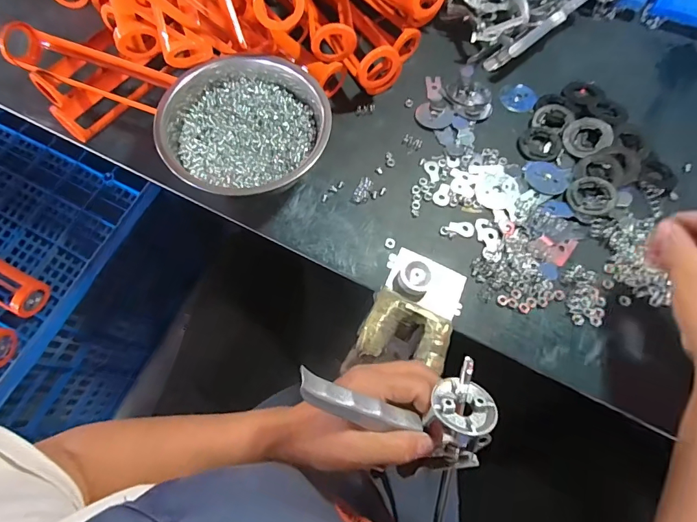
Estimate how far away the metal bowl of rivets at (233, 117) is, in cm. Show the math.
Edges: (153, 125), (332, 125)
Real size ≈ 20.7 cm
Size in the image = 332 − 153 = 179 px
Focal length ≈ 410 px
Depth = focal length × real size / size in the image = 410 × 20.7 / 179 = 47.4 cm
